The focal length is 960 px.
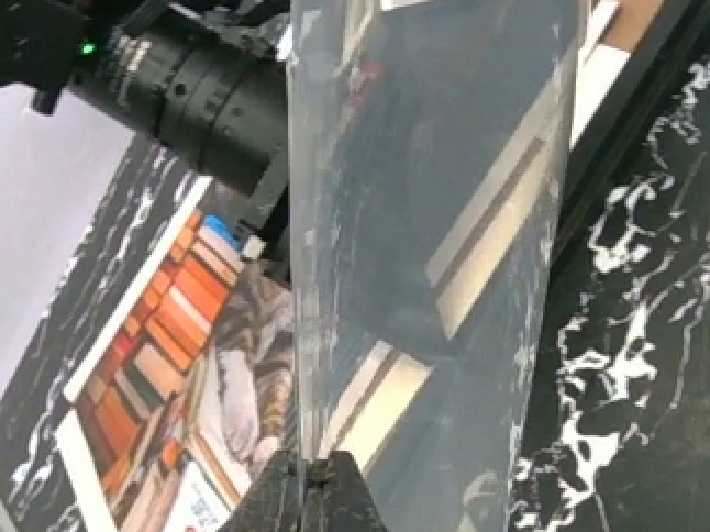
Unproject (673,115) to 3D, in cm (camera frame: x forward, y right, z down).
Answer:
(39.7, 13.1, -6.1)

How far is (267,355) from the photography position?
0.543 m

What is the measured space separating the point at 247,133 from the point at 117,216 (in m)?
0.438

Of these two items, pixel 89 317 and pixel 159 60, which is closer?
pixel 159 60

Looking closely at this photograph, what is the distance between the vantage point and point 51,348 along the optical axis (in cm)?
80.1

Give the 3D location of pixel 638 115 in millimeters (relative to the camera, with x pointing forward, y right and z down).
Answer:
(408, 119, -63)

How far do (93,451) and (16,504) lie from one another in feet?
0.404

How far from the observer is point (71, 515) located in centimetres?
64.7

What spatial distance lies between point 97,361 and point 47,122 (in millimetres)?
242

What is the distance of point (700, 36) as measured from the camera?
1.315ft

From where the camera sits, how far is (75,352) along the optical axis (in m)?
0.762

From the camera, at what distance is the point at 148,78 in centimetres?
41.0

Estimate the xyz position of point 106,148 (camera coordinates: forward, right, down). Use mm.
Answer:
(866, -222, -103)

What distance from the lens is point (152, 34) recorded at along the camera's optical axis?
41.0cm

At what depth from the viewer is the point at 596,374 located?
1.207ft

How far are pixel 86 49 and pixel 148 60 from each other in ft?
0.090

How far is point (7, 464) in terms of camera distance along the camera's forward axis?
2.533ft

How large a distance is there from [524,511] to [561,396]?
0.156 feet

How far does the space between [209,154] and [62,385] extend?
404 millimetres
